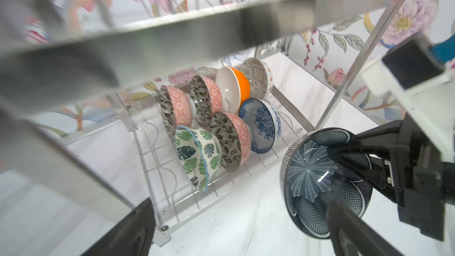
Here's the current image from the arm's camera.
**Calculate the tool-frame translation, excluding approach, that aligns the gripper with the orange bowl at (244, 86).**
right: 0.3 inches, down: 2.2 inches

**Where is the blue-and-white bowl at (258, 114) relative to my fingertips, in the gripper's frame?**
right: 1.6 inches, down: 4.2 inches, forward: 11.9 inches

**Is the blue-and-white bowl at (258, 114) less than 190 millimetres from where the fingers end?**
no

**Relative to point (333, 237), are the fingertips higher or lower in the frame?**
higher

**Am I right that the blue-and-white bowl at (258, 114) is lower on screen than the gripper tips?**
no

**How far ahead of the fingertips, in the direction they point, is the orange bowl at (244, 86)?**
roughly 13.1 inches

